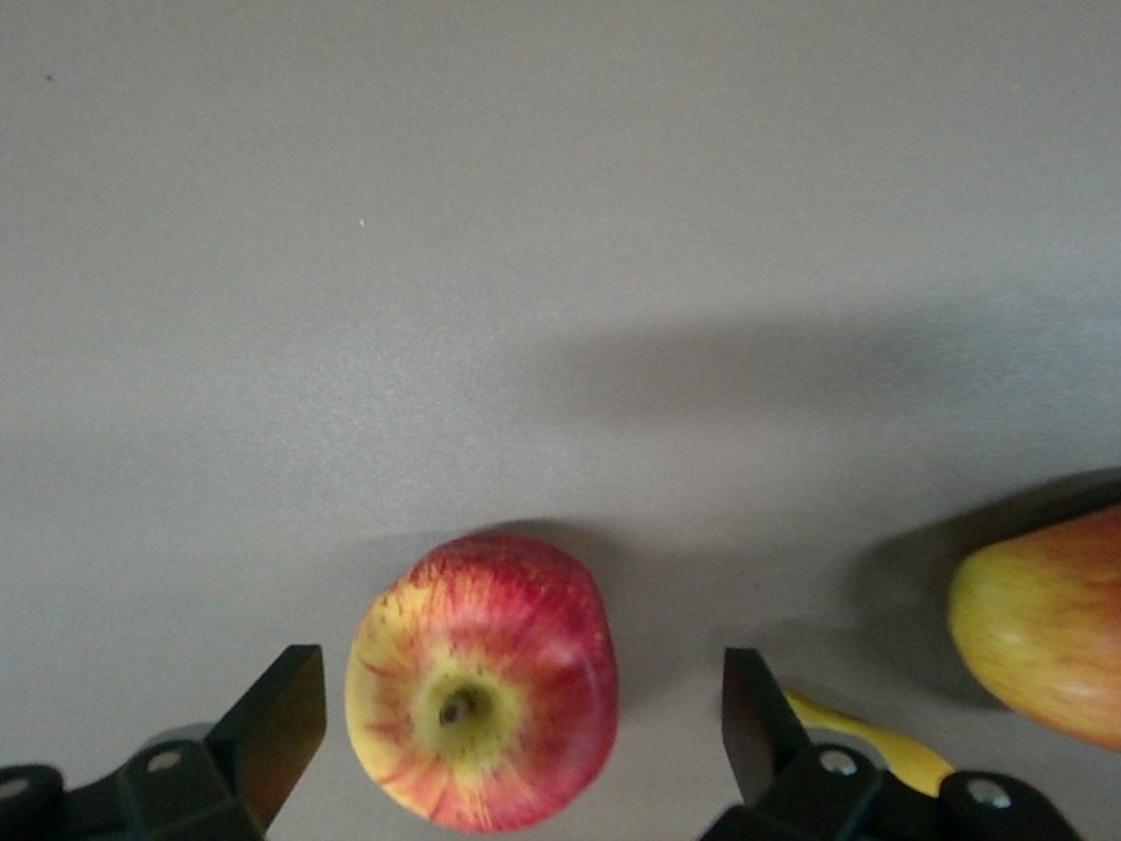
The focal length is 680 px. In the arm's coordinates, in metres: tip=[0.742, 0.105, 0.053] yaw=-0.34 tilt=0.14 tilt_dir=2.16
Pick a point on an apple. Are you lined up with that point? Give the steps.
Apple: pixel (482, 705)
Where the gripper would land: (523, 684)
Gap right in the image ~ -0.008 m
Gap up in the image ~ -0.003 m
Image right, in the arm's axes = (cos(yaw), sin(yaw)) = (cos(-0.34), sin(-0.34)) = (0.943, -0.333)
Image up, in the arm's axes = (-sin(yaw), cos(yaw)) = (0.333, 0.943)
Move = gap right * image right + gap up * image up = -0.008 * (0.943, -0.333) + (-0.003) * (0.333, 0.943) = (-0.009, 0.000) m
Goal = tip + move = (0.742, 0.105) + (-0.009, 0.000) = (0.733, 0.105) m
Length of the move = sqrt((-0.009)**2 + 0.000**2) = 0.009 m
Lined up (within 0.02 m)? 0.009 < 0.02, so yes
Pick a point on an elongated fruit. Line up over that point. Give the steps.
Elongated fruit: pixel (1043, 624)
Where the gripper would land: (523, 684)
Gap right in the image ~ 0.125 m
Gap up in the image ~ 0.013 m
Image right, in the arm's axes = (cos(yaw), sin(yaw)) = (cos(-0.34), sin(-0.34)) = (0.943, -0.333)
Image up, in the arm's axes = (-sin(yaw), cos(yaw)) = (0.333, 0.943)
Move = gap right * image right + gap up * image up = 0.125 * (0.943, -0.333) + 0.013 * (0.333, 0.943) = (0.122, -0.029) m
Goal = tip + move = (0.742, 0.105) + (0.122, -0.029) = (0.864, 0.076) m
Length of the move = sqrt(0.122**2 + (-0.029)**2) = 0.125 m
Lined up before the move (within 0.02 m)? 0.125 >= 0.02, so no
